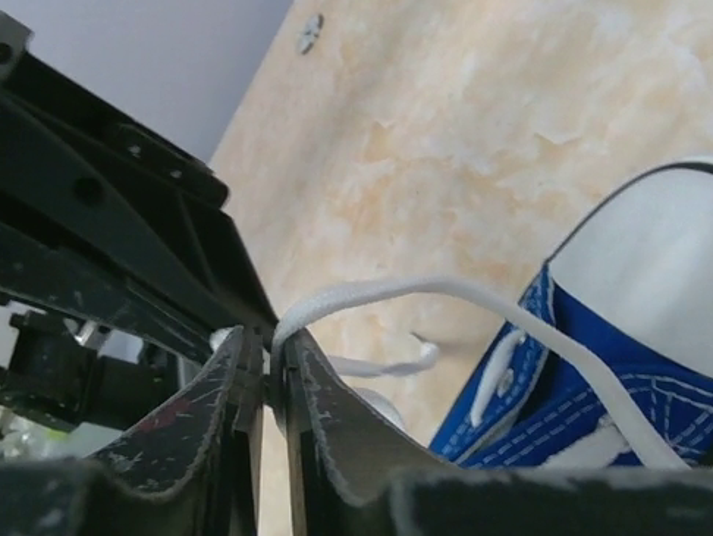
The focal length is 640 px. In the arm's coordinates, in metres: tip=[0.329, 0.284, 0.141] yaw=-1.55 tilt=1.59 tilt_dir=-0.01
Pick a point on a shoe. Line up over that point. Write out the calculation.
Shoe: pixel (660, 363)
Spot straight below the gripper: (510, 426)
Offset right in the picture ≈ 0.046 m
Offset up in the picture ≈ -0.002 m
Picture right, in the arm's axes = (cos(yaw), sin(yaw)) = (cos(-1.55), sin(-1.55)) = (0.021, -1.000)
Picture up, in the arm's axes = (-sin(yaw), cos(yaw)) = (1.000, 0.021)
Move = offset right × picture right + offset up × picture up = 0.046 × (0.021, -1.000) + (-0.002) × (1.000, 0.021) = (-0.001, -0.046) m
Target = tip + move = (0.329, 0.284) + (-0.001, -0.046) = (0.328, 0.238) m
Distance to move = √((-0.001)² + (-0.046)²) = 0.046 m
Lined up before the move (within 0.02 m)? 0.046 ≥ 0.02, so no
